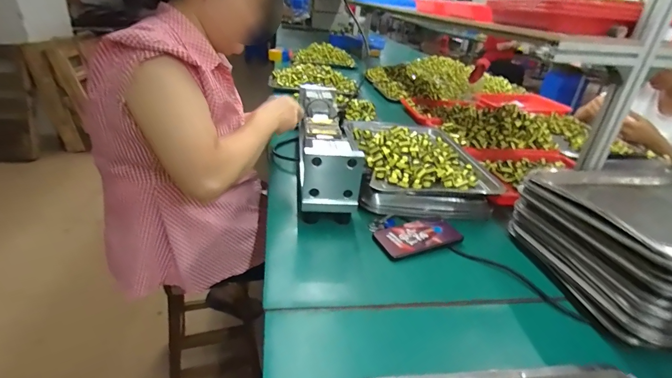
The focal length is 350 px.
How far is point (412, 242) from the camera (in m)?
0.616
